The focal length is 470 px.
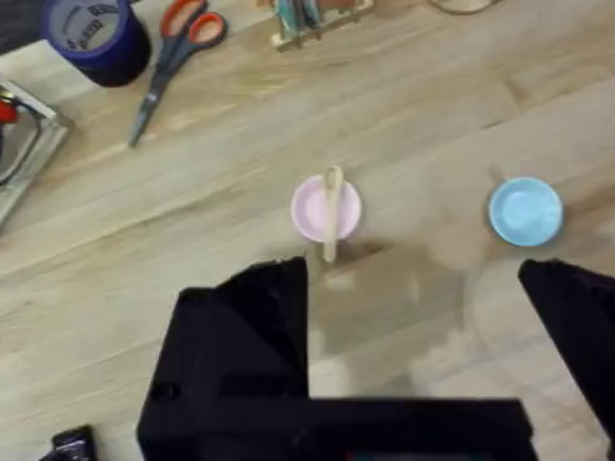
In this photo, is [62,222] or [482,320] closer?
[482,320]

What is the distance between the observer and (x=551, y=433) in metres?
0.50

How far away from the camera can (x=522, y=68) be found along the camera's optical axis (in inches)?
21.82

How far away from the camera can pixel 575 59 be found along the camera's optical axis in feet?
1.81

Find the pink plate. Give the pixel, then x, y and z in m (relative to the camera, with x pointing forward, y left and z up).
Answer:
(311, 210), at (0.544, -0.005, 0.023)

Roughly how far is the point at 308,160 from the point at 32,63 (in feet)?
1.23

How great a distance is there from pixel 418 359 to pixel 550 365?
144mm

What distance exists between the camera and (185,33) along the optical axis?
57.5 cm

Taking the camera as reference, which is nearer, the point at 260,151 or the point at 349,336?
the point at 349,336

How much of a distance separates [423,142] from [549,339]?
262 mm

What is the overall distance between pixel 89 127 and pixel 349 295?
0.38 meters

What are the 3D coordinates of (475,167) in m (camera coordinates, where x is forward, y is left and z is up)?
(0.543, -0.196, 0.074)

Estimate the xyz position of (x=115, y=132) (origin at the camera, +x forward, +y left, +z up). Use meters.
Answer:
(0.575, 0.235, 0.120)

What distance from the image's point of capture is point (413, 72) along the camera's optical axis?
0.56 m

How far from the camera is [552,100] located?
54.7 cm

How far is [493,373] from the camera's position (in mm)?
513

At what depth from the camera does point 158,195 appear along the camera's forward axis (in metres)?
0.56
